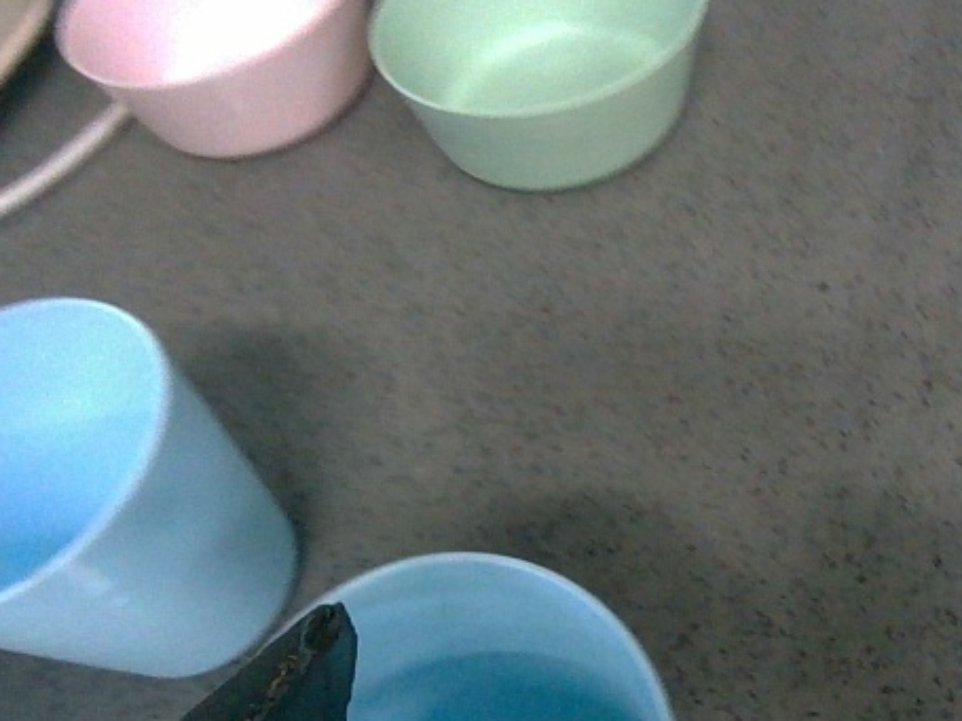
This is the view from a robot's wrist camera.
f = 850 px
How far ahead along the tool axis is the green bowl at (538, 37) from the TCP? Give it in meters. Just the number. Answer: 0.313
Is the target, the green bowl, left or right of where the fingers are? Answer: left
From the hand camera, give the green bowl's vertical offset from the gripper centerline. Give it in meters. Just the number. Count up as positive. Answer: 0.037
